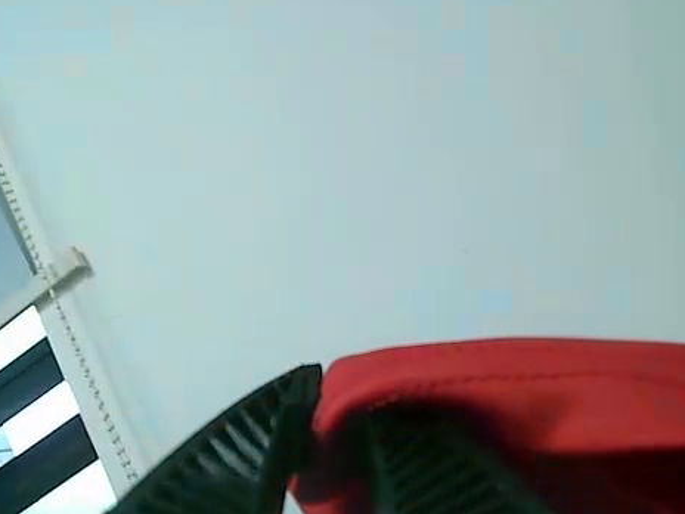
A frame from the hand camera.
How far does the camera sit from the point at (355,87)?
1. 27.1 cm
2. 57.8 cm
2.
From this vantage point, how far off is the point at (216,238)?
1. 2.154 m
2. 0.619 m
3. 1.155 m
2.
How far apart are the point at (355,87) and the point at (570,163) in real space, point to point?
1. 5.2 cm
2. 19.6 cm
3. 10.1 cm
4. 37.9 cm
2.
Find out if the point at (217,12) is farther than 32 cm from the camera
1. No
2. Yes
2.
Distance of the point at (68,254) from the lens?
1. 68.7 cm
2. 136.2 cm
1.
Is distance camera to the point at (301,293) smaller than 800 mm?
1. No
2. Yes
2.
